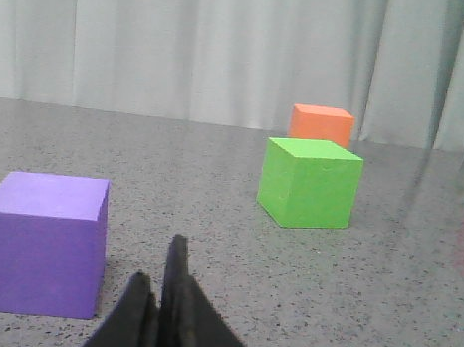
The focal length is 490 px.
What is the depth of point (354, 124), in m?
0.74
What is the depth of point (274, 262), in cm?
34.7
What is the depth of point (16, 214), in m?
0.24
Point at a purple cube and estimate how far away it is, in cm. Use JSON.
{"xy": [43, 243], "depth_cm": 24.6}
